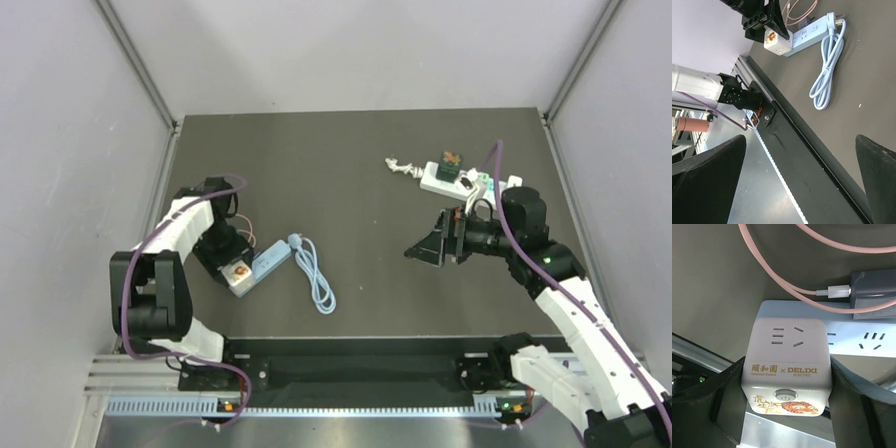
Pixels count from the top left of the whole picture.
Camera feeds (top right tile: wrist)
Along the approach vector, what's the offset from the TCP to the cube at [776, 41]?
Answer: Along the tool axis, the cube at [776, 41] sits beyond the tool tip by 359 mm.
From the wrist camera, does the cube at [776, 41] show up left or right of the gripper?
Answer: To center on the cube at [776, 41], the arm must translate left.
